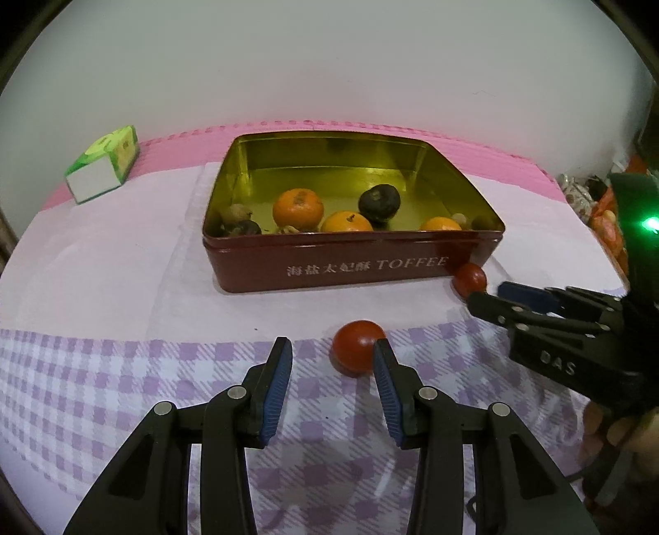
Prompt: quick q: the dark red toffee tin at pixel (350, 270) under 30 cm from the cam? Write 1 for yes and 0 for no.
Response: 1

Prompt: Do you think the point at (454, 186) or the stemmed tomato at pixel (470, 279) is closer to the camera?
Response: stemmed tomato at pixel (470, 279)

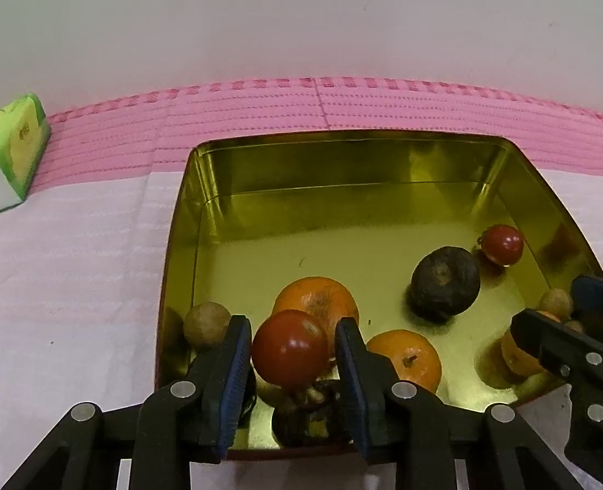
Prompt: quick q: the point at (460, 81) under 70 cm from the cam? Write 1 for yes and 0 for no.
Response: 1

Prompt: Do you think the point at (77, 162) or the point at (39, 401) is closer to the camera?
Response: point at (39, 401)

